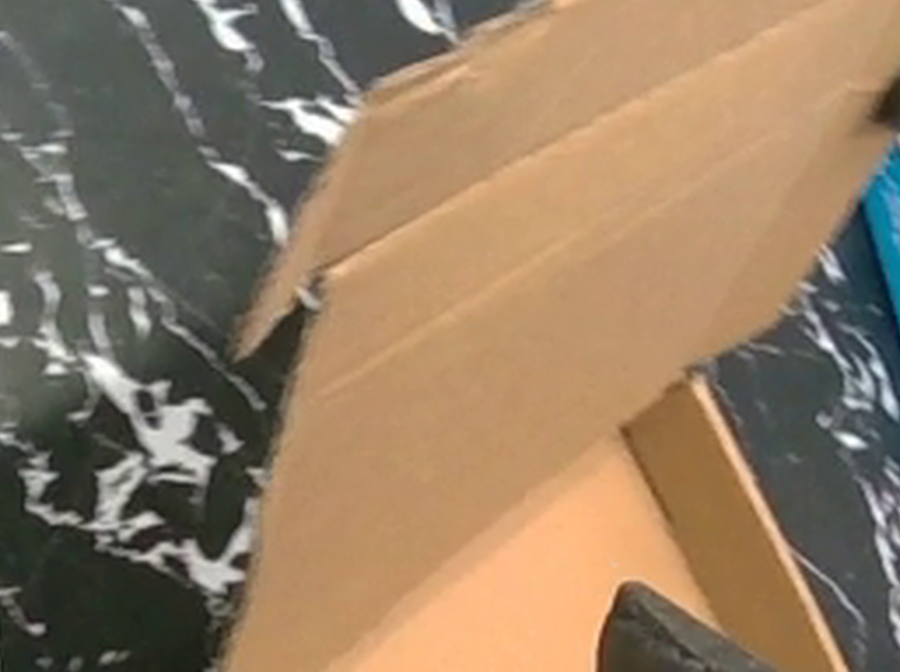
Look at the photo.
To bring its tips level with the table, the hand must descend 14.6 cm.
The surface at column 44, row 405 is 0.0 cm above the table.
